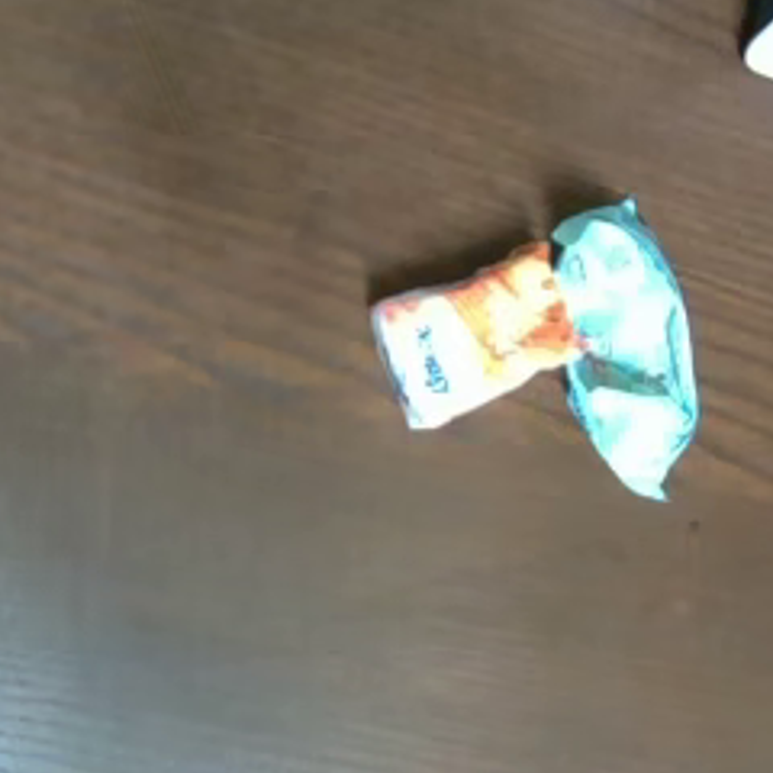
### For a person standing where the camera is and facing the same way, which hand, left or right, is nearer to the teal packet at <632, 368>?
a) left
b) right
b) right

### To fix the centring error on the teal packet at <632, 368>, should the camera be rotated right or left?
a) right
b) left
a) right

